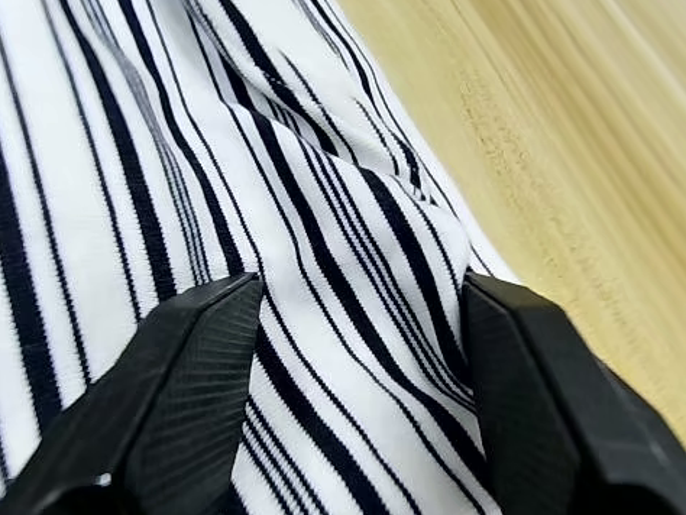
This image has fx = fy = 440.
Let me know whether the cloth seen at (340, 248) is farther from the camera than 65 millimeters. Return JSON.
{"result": true}
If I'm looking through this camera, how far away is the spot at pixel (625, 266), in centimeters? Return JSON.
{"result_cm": 14.6}
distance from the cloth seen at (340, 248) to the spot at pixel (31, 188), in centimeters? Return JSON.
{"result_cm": 6.6}
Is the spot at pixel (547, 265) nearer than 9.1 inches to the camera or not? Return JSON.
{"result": true}
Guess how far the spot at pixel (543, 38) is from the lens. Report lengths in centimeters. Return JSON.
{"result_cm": 20.0}
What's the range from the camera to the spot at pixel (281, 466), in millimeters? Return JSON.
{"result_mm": 86}
